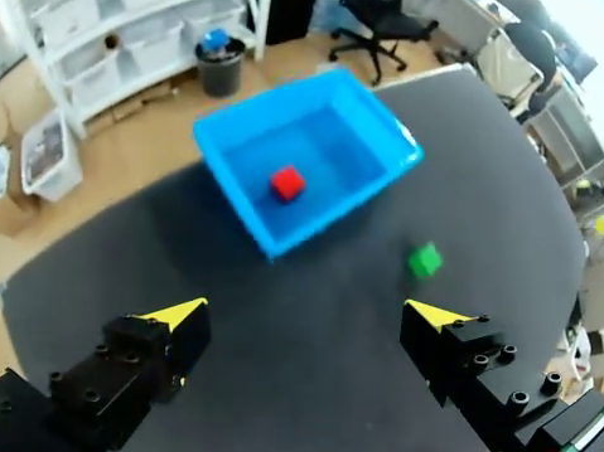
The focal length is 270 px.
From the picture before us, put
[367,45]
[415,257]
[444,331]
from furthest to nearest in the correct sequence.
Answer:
[367,45] → [415,257] → [444,331]

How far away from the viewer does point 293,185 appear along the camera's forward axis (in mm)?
296

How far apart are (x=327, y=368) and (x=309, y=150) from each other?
0.28 meters

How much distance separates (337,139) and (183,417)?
414mm

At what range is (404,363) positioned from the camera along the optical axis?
0.29m

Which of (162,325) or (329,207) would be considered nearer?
(162,325)

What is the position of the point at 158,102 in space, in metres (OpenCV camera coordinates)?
(-0.759, -0.632, 1.137)

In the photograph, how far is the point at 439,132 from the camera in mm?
423

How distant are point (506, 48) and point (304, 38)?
4.609 ft

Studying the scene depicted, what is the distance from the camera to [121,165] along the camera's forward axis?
3.297 ft

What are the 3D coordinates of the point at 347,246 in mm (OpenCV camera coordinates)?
(55, 25, 320)

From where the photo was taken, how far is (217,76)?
1053 mm

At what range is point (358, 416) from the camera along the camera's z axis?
25.6 cm

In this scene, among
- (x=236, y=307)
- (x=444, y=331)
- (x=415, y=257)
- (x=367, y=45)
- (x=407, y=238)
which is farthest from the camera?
(x=367, y=45)

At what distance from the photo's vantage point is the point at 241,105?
0.27 meters

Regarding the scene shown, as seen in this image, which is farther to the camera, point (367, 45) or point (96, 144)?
point (367, 45)

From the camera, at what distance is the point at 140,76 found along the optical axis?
0.98m

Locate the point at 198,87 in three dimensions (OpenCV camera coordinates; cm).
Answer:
(-56.2, -73.5, 121.2)

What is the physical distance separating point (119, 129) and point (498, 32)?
7.772 feet

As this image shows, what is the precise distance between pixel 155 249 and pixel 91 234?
10.0 cm

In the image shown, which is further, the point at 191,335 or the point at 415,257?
the point at 415,257

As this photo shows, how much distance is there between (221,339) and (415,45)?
7.871 ft

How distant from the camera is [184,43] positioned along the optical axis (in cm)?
99.5
